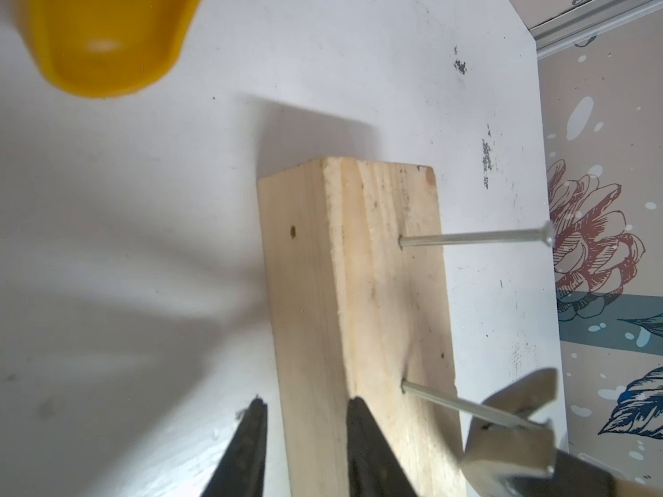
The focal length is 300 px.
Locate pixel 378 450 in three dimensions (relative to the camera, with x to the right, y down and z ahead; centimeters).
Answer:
(1.1, 4.5, 7.5)

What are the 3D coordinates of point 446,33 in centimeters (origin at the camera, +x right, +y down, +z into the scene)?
(10.0, -17.8, 27.1)

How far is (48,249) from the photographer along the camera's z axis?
7.3cm

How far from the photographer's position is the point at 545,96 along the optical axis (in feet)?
1.929

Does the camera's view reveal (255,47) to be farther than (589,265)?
No

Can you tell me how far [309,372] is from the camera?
0.114 m

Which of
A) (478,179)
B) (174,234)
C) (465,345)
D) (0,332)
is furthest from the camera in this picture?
(478,179)

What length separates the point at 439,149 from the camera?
24.9 cm

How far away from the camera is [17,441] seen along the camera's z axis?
6.9 centimetres

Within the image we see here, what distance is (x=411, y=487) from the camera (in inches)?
2.60

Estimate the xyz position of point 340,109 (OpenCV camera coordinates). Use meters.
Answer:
(0.004, -0.069, 0.161)

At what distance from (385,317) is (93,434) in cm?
9.8

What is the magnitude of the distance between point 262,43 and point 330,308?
0.107 metres

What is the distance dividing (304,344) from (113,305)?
64 mm

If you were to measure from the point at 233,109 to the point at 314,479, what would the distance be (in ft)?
0.451

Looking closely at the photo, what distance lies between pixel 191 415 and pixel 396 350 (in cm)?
7.7

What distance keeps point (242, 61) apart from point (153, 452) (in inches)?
5.27

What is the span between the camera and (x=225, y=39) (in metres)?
0.112

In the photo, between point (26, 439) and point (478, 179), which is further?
point (478, 179)

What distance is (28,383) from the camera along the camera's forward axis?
7.1 centimetres

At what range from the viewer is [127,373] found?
87 millimetres

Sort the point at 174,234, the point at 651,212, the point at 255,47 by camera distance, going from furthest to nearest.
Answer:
1. the point at 651,212
2. the point at 255,47
3. the point at 174,234

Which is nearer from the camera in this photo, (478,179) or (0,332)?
(0,332)
